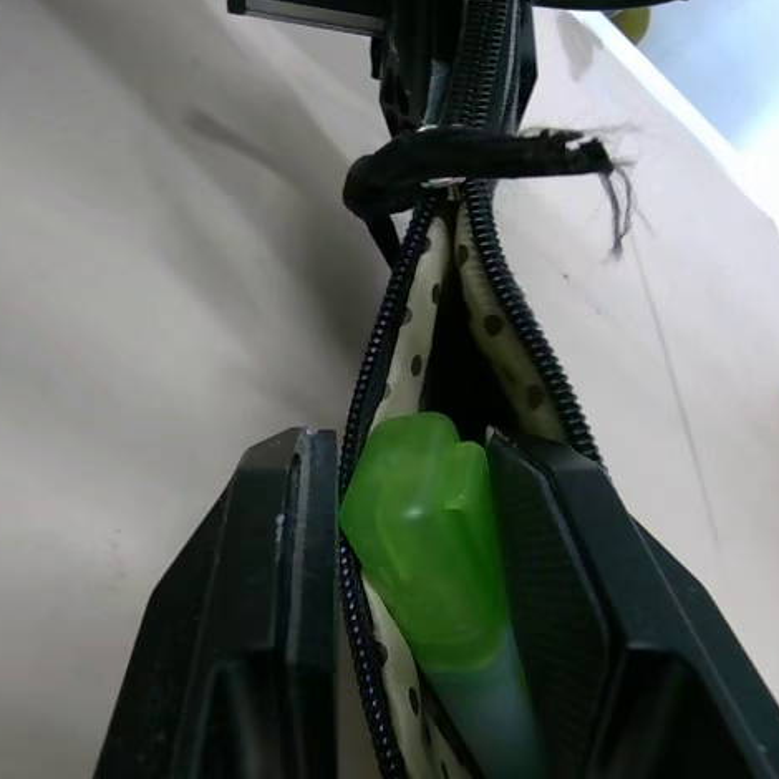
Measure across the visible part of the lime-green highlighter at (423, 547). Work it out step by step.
Actual size: about 4.6 cm
Endpoints: (399, 417), (459, 733)
Size in the image = sqrt((459 - 399)^2 + (733 - 417)^2) = 322 px
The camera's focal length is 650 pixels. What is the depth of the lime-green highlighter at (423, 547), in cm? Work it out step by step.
Distance = focal length * actual size / size in the image = 650 * 4.6 / 322 = 9.3 cm
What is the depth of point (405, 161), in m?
0.120
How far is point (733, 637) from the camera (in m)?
0.062
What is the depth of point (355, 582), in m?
0.094
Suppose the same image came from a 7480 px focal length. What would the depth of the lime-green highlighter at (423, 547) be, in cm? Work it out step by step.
Distance = focal length * actual size / size in the image = 7480 * 4.6 / 322 = 106.9 cm
